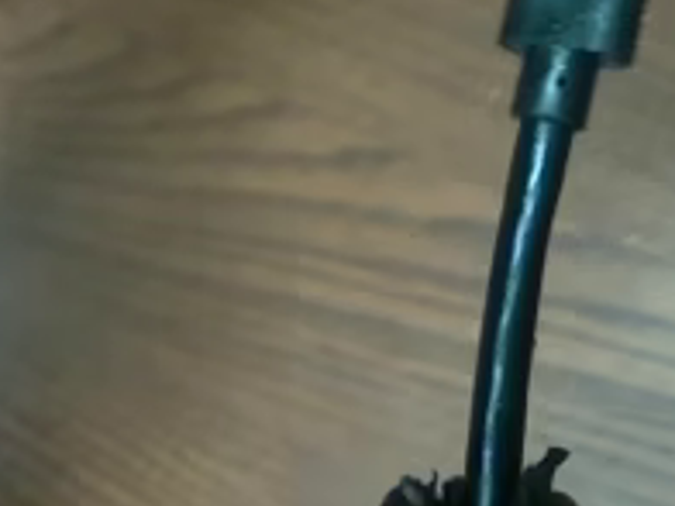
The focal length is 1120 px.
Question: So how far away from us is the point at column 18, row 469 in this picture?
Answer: 42.7 centimeters.

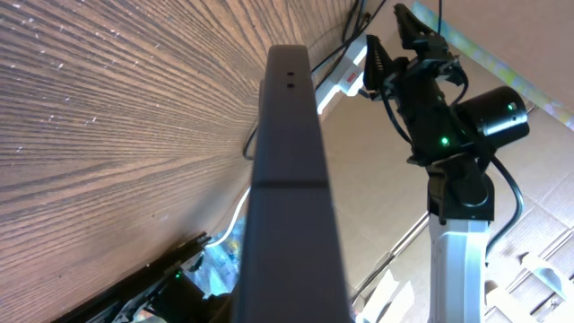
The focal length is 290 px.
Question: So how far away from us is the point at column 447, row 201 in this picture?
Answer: 35.6 centimeters.

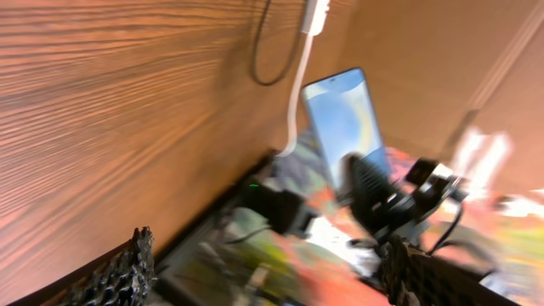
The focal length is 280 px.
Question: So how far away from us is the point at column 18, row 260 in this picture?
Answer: 23.0 centimeters.

